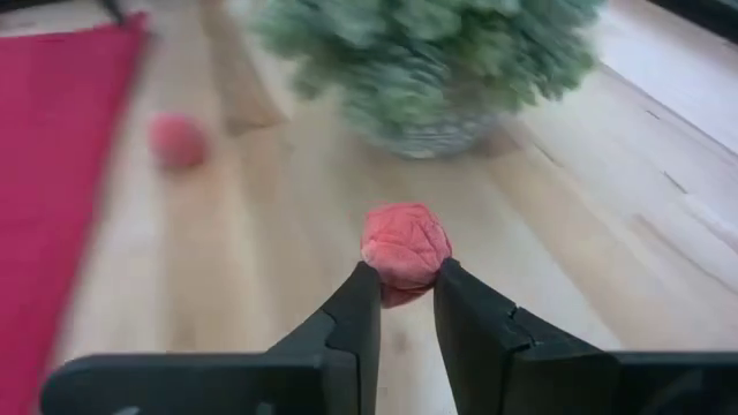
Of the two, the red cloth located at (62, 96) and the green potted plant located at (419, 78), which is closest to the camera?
The green potted plant.
